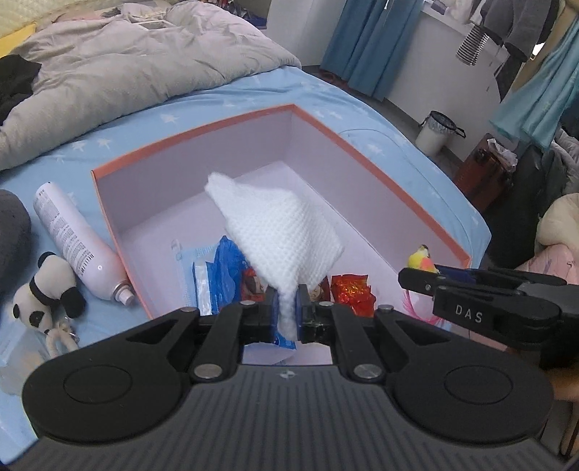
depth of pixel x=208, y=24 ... 71.8 centimeters
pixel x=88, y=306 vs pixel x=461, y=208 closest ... pixel x=88, y=306
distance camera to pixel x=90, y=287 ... 23.5 centimeters
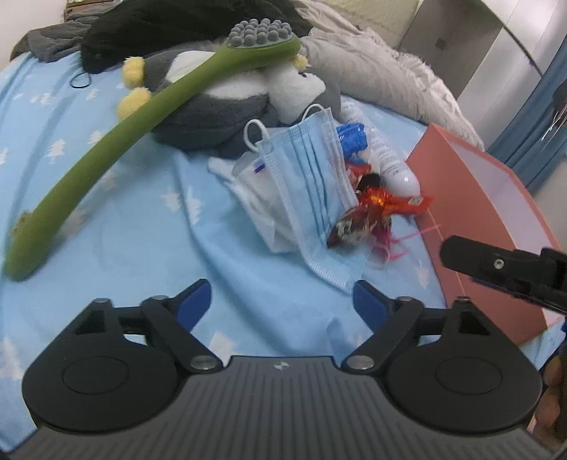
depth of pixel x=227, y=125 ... 28.6 centimeters
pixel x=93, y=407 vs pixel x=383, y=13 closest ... pixel x=93, y=407
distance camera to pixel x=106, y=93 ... 33.5 centimeters
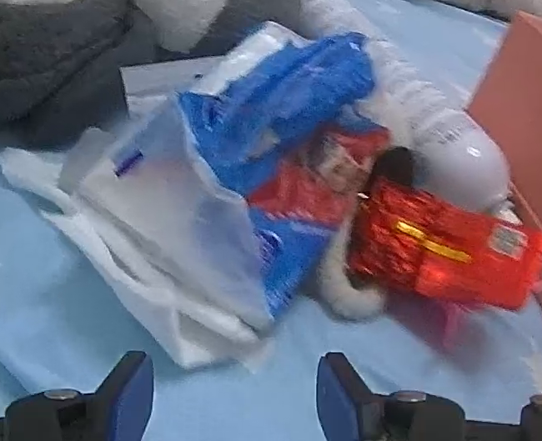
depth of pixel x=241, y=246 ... 23.6 centimeters
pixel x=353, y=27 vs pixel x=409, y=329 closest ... pixel x=409, y=329
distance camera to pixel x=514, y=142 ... 39.3 centimeters
